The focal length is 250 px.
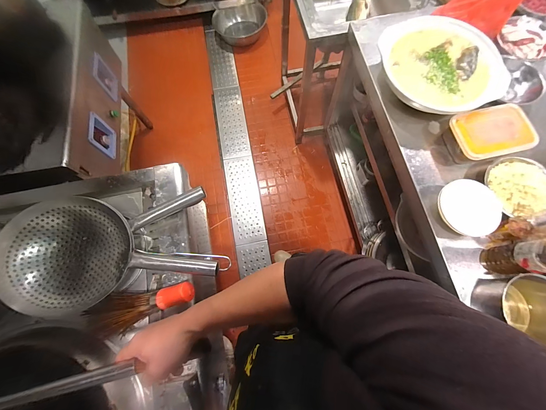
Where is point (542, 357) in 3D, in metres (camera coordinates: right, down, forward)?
(0.136, 0.077, 0.125)

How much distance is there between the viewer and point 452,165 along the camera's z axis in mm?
739

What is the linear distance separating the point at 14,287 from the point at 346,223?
1425 millimetres

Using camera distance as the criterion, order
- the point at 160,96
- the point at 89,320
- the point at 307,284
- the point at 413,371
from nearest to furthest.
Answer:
the point at 413,371
the point at 307,284
the point at 89,320
the point at 160,96

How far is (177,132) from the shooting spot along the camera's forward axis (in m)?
1.766

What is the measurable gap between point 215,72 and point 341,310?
2.080 meters

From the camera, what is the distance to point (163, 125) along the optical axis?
180.2cm

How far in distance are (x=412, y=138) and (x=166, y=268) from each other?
79.3 centimetres

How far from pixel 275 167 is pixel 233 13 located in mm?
1316

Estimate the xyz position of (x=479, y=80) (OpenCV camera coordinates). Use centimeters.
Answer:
(61.3, -37.0, 73.7)

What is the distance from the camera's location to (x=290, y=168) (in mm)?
1658

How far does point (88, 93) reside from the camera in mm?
968

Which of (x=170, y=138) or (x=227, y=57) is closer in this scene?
(x=170, y=138)

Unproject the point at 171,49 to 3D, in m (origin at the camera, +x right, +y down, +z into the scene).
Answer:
(-0.853, -1.308, 2.090)

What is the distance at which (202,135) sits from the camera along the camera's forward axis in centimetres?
175.6

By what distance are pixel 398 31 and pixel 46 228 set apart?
3.705ft

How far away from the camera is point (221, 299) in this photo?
1.161ft

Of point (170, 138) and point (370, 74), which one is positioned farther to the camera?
point (170, 138)

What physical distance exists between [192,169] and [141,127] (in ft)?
1.634

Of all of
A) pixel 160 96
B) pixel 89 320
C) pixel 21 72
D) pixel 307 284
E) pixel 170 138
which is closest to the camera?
pixel 307 284

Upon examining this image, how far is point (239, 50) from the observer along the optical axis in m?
2.021

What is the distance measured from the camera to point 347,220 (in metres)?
1.536

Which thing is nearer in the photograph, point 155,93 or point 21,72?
point 21,72
